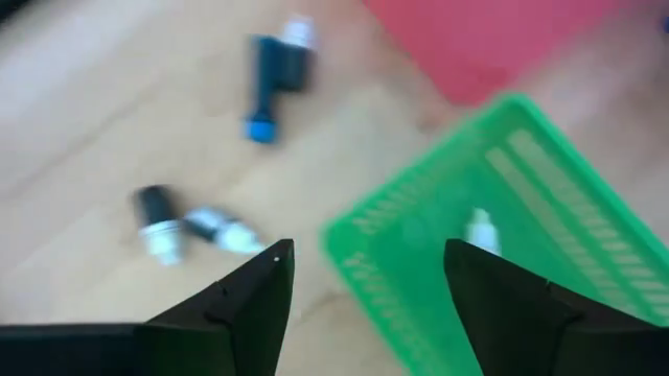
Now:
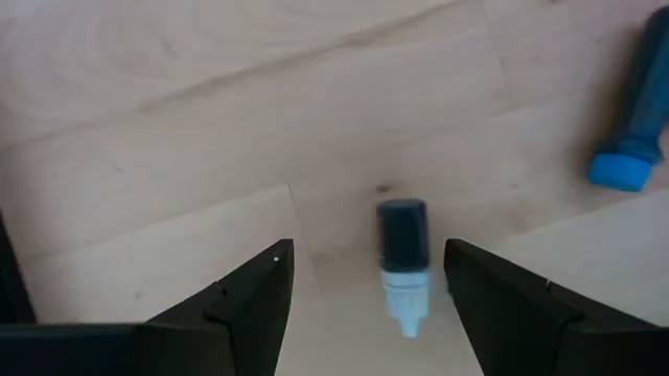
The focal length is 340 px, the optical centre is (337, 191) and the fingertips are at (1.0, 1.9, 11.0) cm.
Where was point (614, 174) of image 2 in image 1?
[257, 135]
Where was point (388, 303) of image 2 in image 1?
[145, 244]
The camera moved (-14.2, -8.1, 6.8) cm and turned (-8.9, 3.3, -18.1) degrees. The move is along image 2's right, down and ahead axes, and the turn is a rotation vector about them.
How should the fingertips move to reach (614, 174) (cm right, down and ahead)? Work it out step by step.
Same point in image 1: (257, 135)
Lens distortion: small
With the camera's turn undone = (257, 135) rotated by (8.9, -3.3, 18.1) degrees = (264, 51)
Disparity in x = 264 − 614 = -350 px
Pixels from centre = 264 − 337 = -73 px
Depth = (focal length × move right − pixels from centre × move ahead) / disparity = (340 × (-14.2) − (-73) × 6.8) / (-350) = (-4828 − (-496.4)) / (-350) = -4331.6 / (-350) = 12.4 cm
Right of the camera ≈ 10.3 cm
Down from the camera ≈ -0.6 cm
Offset = (right, down, depth) − fingertips = (10.3, -0.6, 12.4) − (1.0, 1.9, 11.0) = (9.3, -2.5, 1.4) cm
Between the fingers? no
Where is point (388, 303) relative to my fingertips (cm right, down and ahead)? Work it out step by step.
Same point in image 1: (145, 244)
Lens distortion: small
With the camera's turn undone = (145, 244) rotated by (8.9, -3.3, 18.1) degrees = (119, 125)
Disparity in x = 119 − 388 = -269 px
Pixels from centre = 119 − 337 = -218 px
Depth = (focal length × move right − pixels from centre × move ahead) / disparity = (340 × (-14.2) − (-218) × 6.8) / (-269) = (-4828 − (-1482.4)) / (-269) = -3345.6 / (-269) = 12.4 cm
Right of the camera = (x − centre x) × depth / focal length = (388 − 337) × 12.4 / 340 = 1.9 cm
Down from the camera = (y − centre y) × depth / focal length = (303 − 191) × 12.4 / 340 = 4.1 cm
Offset = (right, down, depth) − fingertips = (1.9, 4.1, 12.4) − (1.0, 1.9, 11.0) = (0.9, 2.2, 1.4) cm
Between the fingers? no
